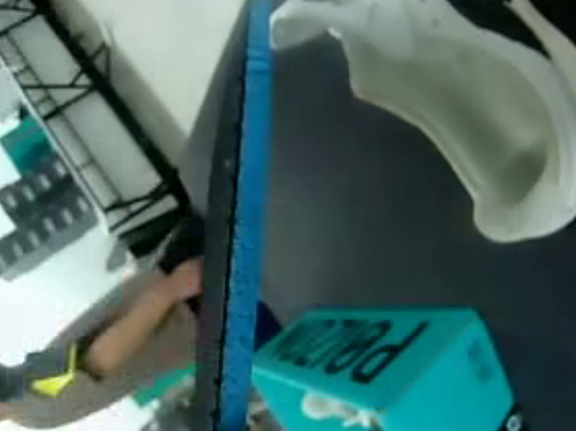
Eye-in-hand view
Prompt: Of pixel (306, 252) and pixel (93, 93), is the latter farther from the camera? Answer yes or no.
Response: Yes

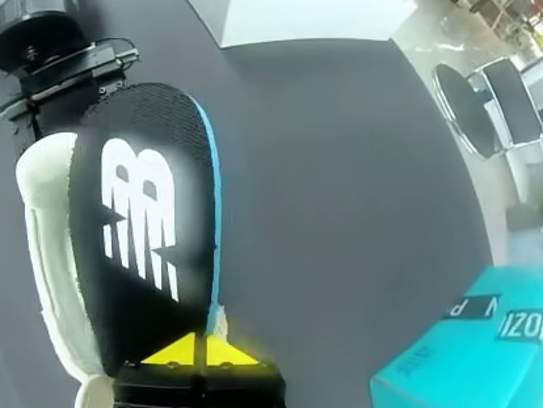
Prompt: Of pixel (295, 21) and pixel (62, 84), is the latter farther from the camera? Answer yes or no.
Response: No

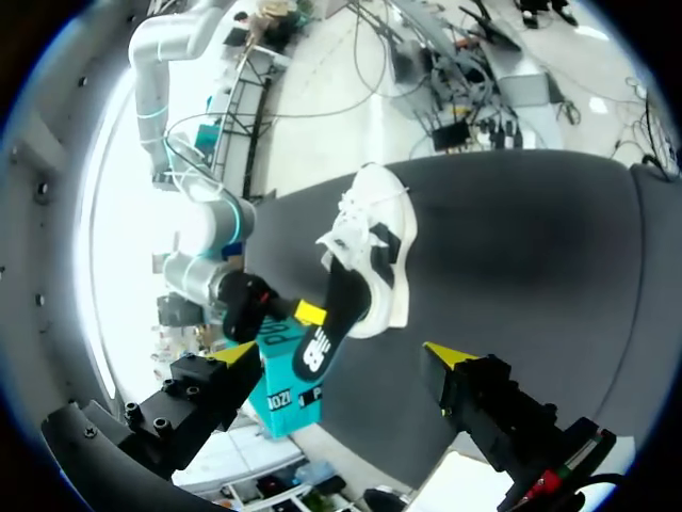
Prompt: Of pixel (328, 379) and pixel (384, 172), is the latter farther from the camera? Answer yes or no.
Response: No

